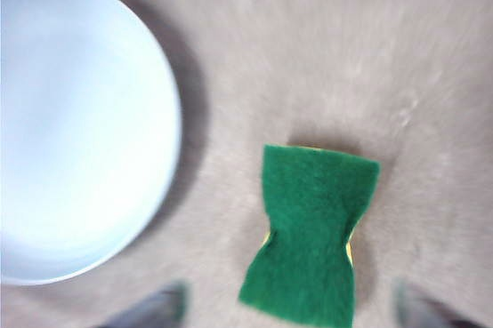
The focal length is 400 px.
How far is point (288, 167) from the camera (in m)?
0.227
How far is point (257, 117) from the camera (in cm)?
26.9
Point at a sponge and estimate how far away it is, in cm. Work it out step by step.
Location: (308, 236)
Edge pixels: (294, 322), (323, 149)
Size in the image = sqrt((323 - 294)**2 + (322 - 149)**2) = 175 px
True size ~ 9.9 cm
Distance = focal length * true size / size in the image = 400 * 9.9 / 175 = 22.6 cm
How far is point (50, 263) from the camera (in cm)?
27.4
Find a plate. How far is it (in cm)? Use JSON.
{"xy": [76, 133], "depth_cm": 28.2}
